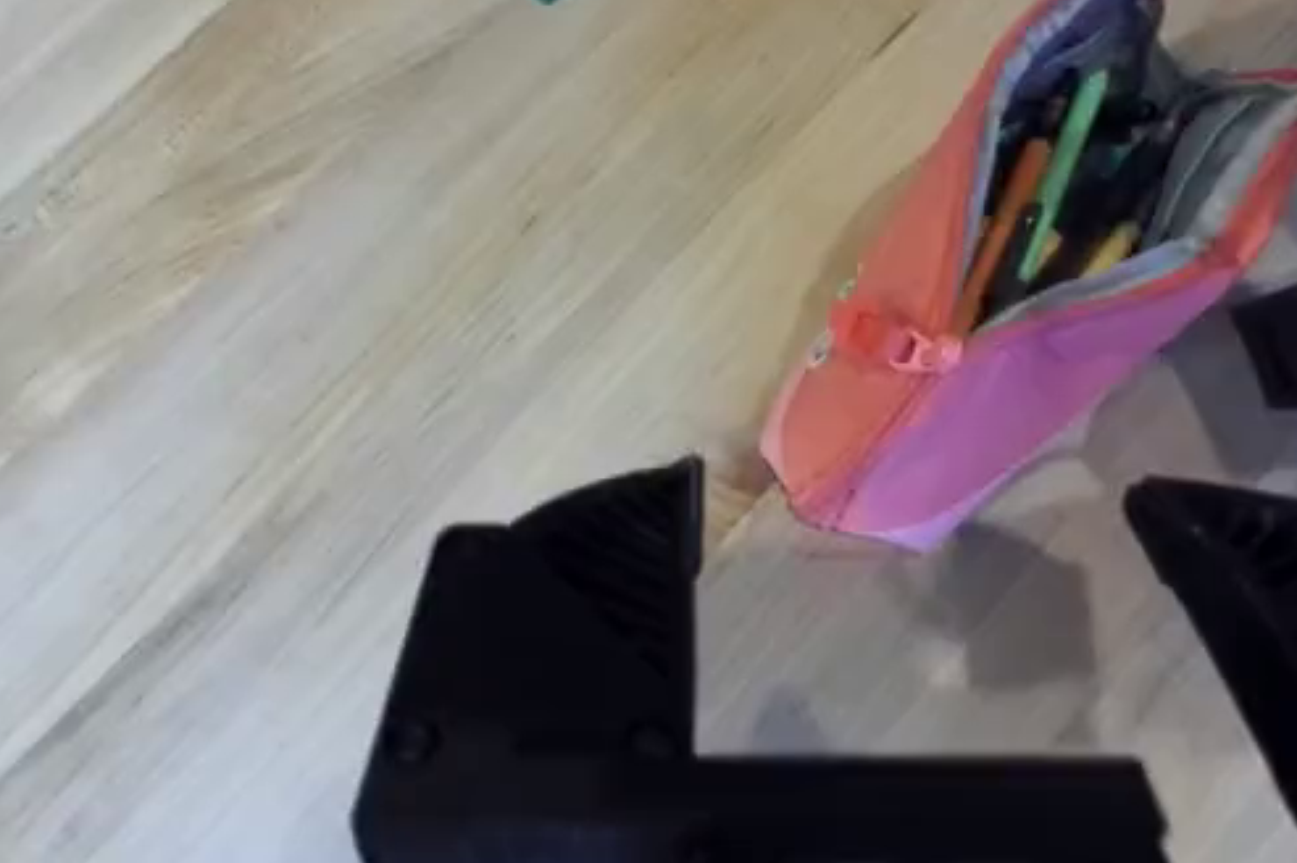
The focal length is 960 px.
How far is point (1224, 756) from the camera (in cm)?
34.3
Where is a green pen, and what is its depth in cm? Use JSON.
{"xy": [1087, 101], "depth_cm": 36.3}
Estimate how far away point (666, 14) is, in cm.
41.8
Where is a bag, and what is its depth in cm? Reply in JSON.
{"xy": [929, 398], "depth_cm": 28.9}
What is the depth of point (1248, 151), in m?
0.315
